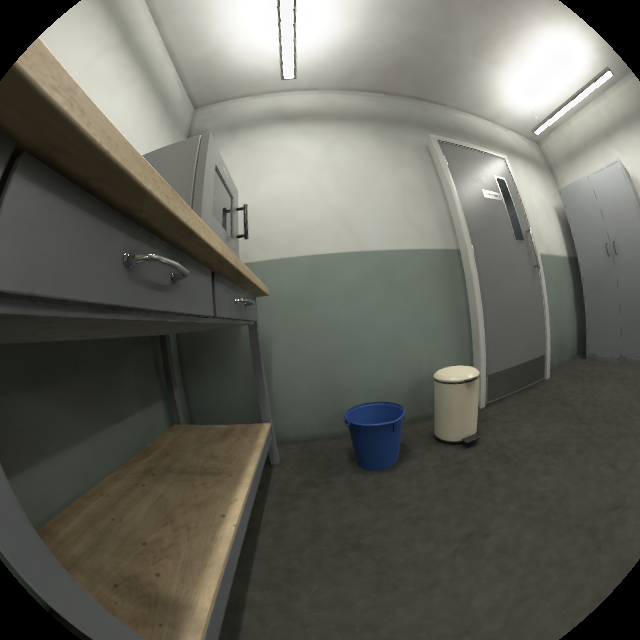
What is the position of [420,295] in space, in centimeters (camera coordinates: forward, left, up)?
(140.6, -62.6, 15.3)

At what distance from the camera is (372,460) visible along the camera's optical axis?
0.921m

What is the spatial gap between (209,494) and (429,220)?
1827 millimetres

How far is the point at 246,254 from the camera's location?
1347mm

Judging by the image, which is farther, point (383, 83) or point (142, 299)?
point (383, 83)

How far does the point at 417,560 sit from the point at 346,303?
4.119 ft

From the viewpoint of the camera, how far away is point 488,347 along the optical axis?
132.4 centimetres

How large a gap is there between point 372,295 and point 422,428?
861 mm

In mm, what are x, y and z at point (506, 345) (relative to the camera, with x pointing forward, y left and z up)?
(1336, -1315, -180)

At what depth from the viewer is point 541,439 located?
2.348ft

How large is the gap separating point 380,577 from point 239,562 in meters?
0.413

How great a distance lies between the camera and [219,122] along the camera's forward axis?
1.354m

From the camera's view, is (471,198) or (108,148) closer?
(108,148)

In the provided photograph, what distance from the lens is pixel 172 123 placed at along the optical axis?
42.03 inches

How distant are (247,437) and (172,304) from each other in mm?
772

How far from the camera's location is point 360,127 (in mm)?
1420

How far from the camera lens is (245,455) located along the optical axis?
0.753 meters

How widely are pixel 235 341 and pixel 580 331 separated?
11.134 feet

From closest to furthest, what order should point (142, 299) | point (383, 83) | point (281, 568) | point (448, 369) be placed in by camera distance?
point (142, 299), point (281, 568), point (448, 369), point (383, 83)

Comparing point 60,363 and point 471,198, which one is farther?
point 471,198

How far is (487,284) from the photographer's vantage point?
1.335 metres

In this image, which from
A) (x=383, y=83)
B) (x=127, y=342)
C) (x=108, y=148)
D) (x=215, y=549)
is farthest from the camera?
(x=383, y=83)

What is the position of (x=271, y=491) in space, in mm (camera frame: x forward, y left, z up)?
(837, 208, -736)
